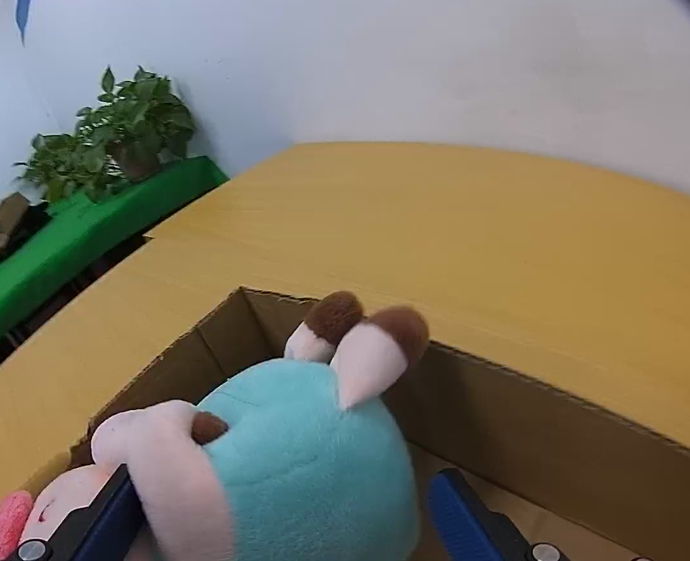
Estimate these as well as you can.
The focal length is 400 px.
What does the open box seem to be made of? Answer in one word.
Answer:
Cardboard
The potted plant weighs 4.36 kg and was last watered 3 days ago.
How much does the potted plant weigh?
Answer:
The potted plant weighs 4.36 kg.
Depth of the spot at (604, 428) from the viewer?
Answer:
11.1 cm
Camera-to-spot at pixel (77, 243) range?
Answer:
80.6 cm
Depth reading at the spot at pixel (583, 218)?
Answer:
36.7 cm
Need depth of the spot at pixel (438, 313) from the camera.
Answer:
28.8 cm
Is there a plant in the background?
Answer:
Yes, there is.
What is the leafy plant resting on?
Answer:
The leafy plant is on a surface covered in green.
